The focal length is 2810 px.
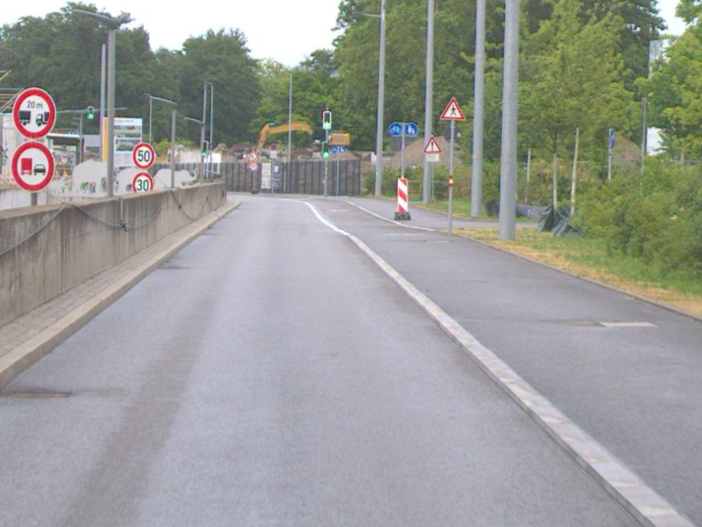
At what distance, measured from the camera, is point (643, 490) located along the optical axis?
12784 mm

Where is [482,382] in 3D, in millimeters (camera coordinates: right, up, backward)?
(900, -814, -19268)

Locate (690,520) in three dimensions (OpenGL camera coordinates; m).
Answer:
(1.40, -1.05, -11.57)

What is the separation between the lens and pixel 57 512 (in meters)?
11.9

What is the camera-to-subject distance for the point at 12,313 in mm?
23415

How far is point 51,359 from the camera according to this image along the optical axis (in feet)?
68.6

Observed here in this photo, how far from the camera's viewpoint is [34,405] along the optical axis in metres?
17.0

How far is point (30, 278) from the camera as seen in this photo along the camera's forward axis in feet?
81.5

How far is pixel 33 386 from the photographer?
18420 mm

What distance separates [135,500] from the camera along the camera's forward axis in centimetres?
1235

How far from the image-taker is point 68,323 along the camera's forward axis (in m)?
23.8

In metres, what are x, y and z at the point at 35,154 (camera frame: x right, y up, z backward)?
(-3.63, 1.24, -32.35)
